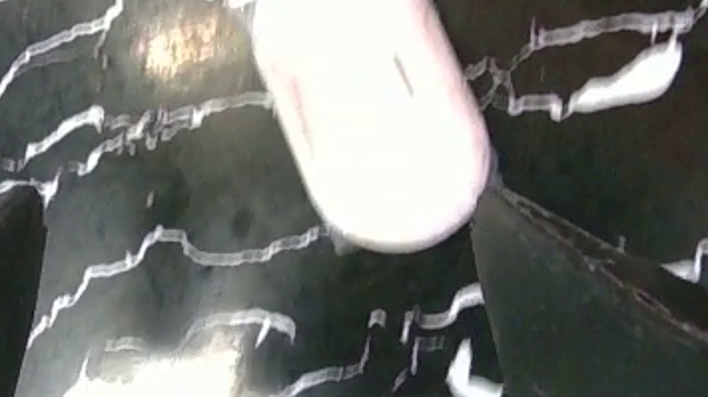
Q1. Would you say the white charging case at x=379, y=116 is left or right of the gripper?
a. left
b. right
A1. b

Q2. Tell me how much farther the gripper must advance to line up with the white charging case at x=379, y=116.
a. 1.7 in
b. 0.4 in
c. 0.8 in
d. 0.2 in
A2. c

